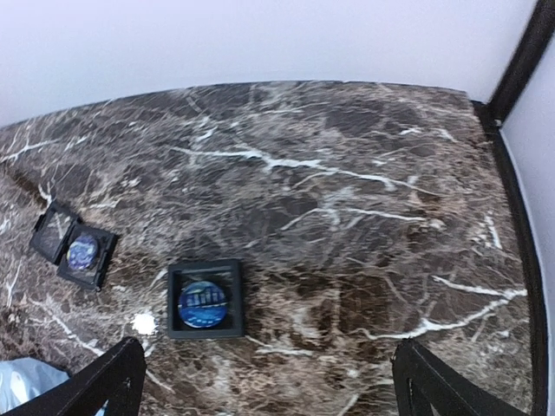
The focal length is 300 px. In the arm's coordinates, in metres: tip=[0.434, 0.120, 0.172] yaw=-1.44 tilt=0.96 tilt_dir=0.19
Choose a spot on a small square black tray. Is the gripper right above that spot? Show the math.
Small square black tray: pixel (222, 272)
Going straight down, the gripper lands at: (287, 359)
Gap right in the picture ≈ -0.057 m
Gap up in the picture ≈ 0.079 m
Picture right, in the arm's axes = (cos(yaw), sin(yaw)) = (cos(-1.44), sin(-1.44)) = (0.130, -0.991)
Picture up, in the arm's axes = (-sin(yaw), cos(yaw)) = (0.991, 0.130)
Move = gap right × picture right + gap up × picture up = -0.057 × (0.130, -0.991) + 0.079 × (0.991, 0.130) = (0.071, 0.067) m
New position = tip + move = (0.434, 0.120) + (0.071, 0.067) = (0.505, 0.187) m
Length of the move = √(0.071² + 0.067²) = 0.098 m
Lined up (within 0.02 m)? 0.098 ≥ 0.02, so no
